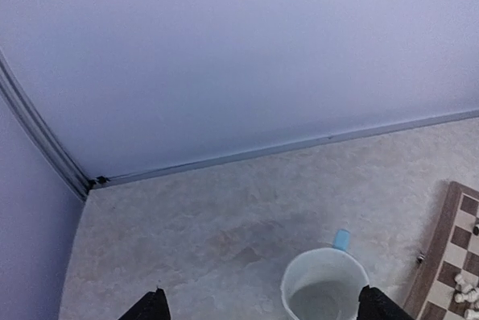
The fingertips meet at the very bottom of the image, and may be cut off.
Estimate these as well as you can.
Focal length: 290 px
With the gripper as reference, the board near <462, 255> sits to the right.
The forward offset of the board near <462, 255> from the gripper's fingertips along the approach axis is 0.154m.
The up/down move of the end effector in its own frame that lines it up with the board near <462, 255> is 0.155m down.
